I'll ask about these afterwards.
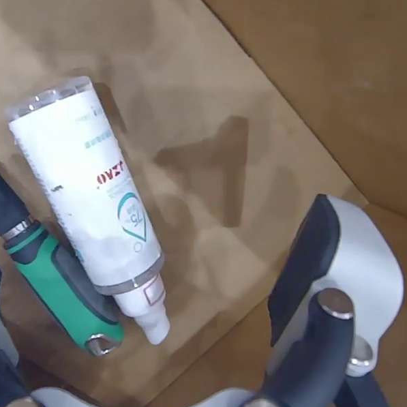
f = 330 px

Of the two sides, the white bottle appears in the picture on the left.
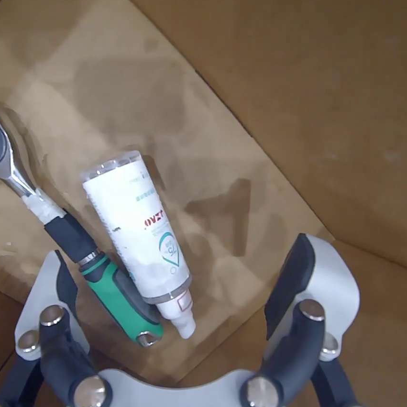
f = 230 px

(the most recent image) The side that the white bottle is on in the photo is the left.
